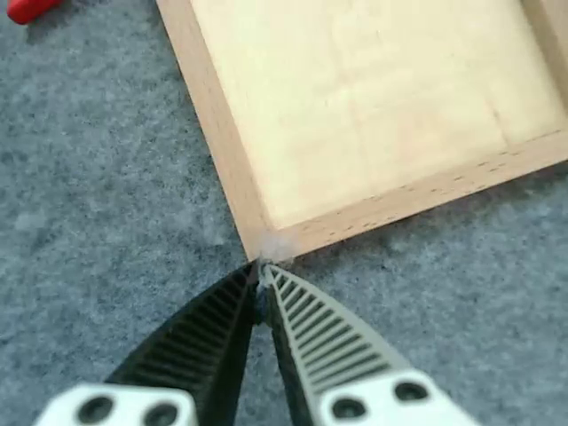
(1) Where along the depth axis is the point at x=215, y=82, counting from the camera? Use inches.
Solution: 5.3
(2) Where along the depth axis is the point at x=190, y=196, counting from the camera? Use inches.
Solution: 5.4
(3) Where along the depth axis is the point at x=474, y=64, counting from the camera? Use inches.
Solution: 5.1
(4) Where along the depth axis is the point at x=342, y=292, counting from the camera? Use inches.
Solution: 5.1
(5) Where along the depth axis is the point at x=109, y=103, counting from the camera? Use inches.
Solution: 5.5
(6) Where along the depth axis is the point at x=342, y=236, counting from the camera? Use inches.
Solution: 4.8
